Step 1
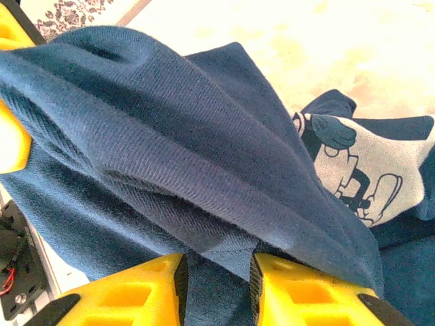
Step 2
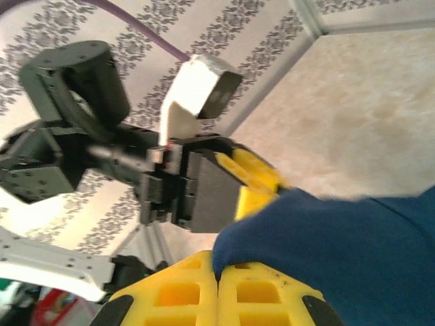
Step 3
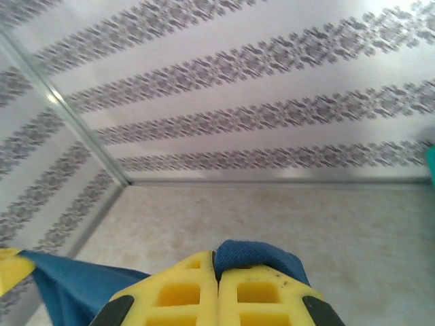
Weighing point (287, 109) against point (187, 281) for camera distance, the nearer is point (187, 281).
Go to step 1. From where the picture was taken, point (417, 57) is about 0.306 m away.
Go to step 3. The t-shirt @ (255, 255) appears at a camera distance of 0.078 m.
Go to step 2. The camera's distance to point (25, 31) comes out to 0.544 m.
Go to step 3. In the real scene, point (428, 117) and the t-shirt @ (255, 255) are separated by 0.578 m, point to point.
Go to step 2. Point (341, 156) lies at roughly 0.467 m from the camera.
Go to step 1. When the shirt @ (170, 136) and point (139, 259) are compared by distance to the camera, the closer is the shirt @ (170, 136).
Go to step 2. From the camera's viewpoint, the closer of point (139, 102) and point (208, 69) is point (208, 69).
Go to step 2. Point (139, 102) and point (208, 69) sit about 0.543 m from each other.
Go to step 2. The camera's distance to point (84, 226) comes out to 0.745 m.
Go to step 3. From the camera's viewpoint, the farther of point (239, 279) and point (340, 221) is point (340, 221).
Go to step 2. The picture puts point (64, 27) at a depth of 0.567 m.
